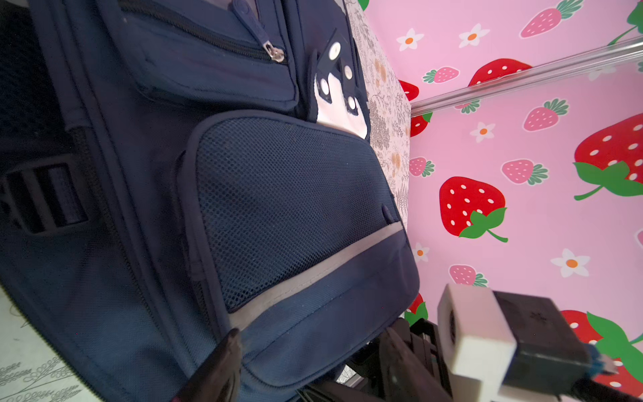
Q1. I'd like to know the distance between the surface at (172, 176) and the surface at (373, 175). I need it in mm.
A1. 191mm

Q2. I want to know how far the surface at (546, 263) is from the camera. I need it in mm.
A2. 565mm

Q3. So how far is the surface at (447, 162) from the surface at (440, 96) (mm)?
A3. 212mm

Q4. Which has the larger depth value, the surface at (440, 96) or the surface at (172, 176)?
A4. The surface at (440, 96)

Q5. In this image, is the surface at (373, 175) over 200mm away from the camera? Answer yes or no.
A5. Yes

